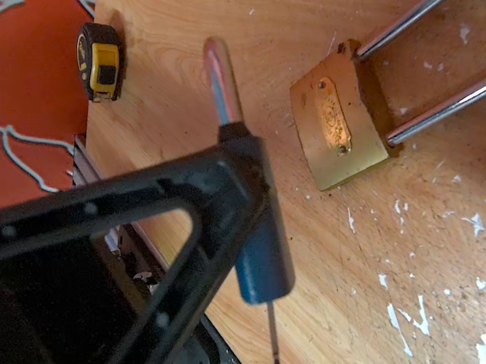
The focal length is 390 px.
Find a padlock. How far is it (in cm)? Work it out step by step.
Location: (350, 135)
Edge pixels: (390, 25), (446, 116)
Apparent span = sqrt((446 - 390)^2 + (116 - 25)^2) = 107 px
Actual span: about 4.6 cm
Depth = focal length * actual span / apparent span = 390 * 4.6 / 107 = 16.8 cm
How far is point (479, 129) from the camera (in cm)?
15.2
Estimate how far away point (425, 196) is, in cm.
17.0
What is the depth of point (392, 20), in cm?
17.7
